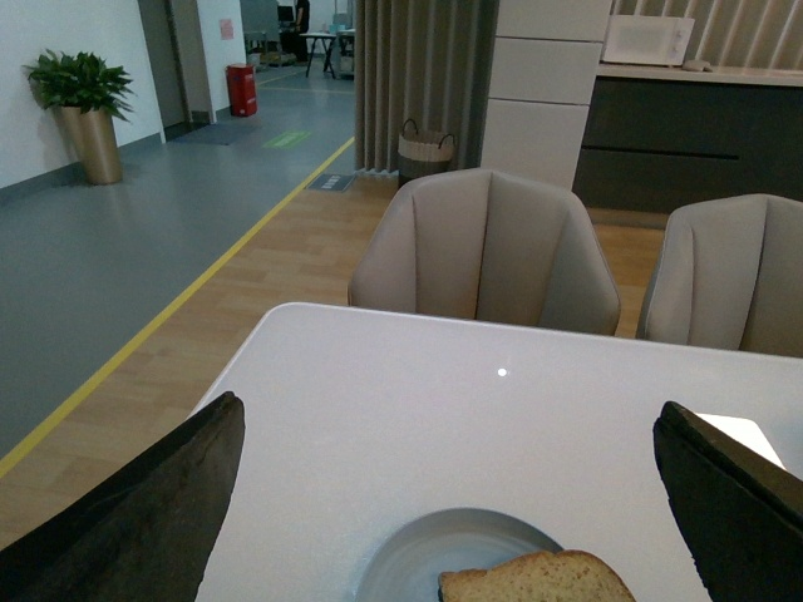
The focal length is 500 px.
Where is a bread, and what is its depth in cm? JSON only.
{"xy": [570, 576], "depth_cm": 38.5}
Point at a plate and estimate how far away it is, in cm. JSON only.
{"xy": [456, 538], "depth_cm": 44.7}
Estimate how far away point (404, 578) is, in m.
0.416
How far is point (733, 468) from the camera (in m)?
0.078
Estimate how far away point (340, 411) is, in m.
0.618
